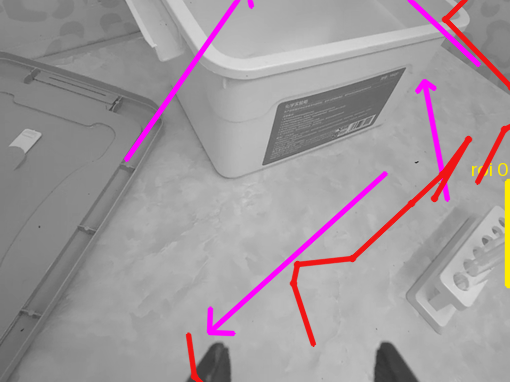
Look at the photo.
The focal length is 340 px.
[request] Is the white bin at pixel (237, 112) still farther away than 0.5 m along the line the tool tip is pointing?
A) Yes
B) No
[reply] B
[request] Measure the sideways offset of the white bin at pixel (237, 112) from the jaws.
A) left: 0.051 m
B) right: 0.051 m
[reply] A
